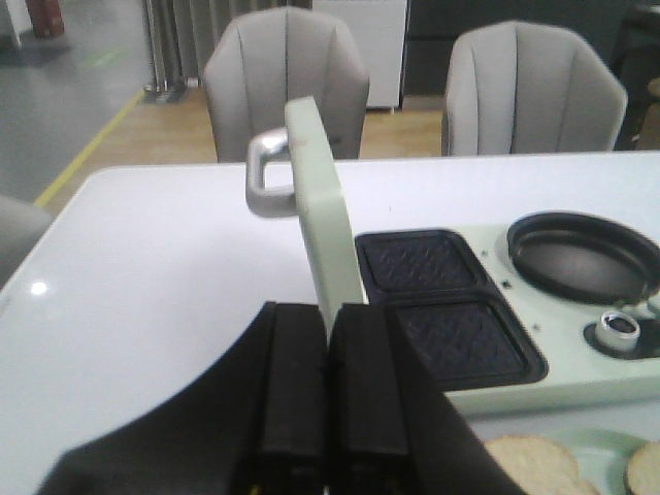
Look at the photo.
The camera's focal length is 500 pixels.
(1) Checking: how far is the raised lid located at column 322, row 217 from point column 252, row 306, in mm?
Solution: I'd say 310 mm.
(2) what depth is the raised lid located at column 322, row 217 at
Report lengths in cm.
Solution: It's roughly 32.1 cm from the lens.
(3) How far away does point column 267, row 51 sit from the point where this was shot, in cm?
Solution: 156.4 cm.
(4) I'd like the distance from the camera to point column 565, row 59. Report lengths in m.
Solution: Roughly 1.374 m.
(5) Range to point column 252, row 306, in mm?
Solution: About 600 mm from the camera.
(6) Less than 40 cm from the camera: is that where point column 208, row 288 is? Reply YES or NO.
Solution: NO
